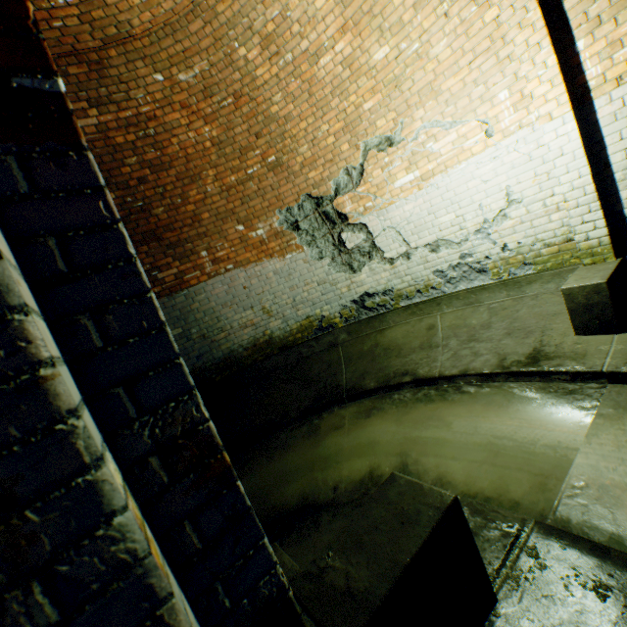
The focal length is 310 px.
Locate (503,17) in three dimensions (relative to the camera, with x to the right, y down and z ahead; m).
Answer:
(1.83, -2.86, 3.03)

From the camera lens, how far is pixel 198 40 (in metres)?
3.61

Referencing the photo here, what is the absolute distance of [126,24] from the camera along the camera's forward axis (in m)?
3.09

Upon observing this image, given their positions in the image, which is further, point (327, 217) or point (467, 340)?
point (327, 217)

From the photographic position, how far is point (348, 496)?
2.39 m

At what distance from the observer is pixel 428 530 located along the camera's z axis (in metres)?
1.20

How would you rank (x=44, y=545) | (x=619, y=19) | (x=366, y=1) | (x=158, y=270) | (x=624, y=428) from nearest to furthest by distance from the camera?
1. (x=44, y=545)
2. (x=624, y=428)
3. (x=619, y=19)
4. (x=366, y=1)
5. (x=158, y=270)

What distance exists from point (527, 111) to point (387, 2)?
193 centimetres

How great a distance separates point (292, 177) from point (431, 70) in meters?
2.31

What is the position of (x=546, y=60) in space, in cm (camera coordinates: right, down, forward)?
(223, -243, 300)

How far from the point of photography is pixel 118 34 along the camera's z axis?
316cm

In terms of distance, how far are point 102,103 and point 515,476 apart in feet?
18.4

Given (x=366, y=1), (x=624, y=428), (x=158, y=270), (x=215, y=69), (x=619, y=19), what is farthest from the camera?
(x=158, y=270)

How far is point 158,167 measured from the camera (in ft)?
15.1

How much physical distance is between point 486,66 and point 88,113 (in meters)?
4.66

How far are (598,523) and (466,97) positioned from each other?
4.23 metres

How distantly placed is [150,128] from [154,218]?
125cm

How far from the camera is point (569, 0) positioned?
9.38ft

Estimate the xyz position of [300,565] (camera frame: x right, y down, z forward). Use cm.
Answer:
(-8, 154, 192)

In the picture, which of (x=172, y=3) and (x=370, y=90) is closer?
(x=172, y=3)

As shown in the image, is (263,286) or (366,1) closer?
(366,1)

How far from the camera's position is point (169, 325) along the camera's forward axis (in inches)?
201

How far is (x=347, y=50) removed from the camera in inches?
152
